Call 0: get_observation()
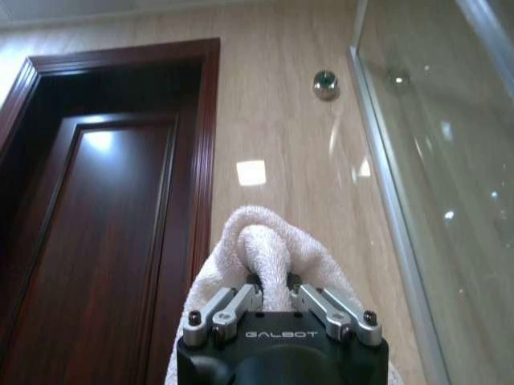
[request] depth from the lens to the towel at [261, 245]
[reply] about 7.2 inches
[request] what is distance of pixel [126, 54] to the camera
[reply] about 41.0 inches
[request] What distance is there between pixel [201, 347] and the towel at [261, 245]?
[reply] about 2.8 inches
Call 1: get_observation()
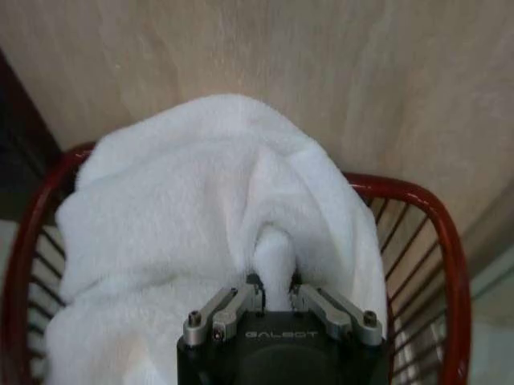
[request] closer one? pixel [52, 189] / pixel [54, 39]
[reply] pixel [54, 39]
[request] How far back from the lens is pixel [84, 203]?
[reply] about 8.4 inches
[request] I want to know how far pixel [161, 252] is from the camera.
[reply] about 7.6 inches
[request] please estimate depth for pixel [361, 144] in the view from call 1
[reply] about 8.8 inches
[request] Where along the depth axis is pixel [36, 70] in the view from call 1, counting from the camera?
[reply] about 8.2 inches
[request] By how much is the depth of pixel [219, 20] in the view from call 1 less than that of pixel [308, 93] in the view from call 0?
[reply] 29.3 inches
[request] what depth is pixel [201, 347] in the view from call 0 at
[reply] about 4.9 inches
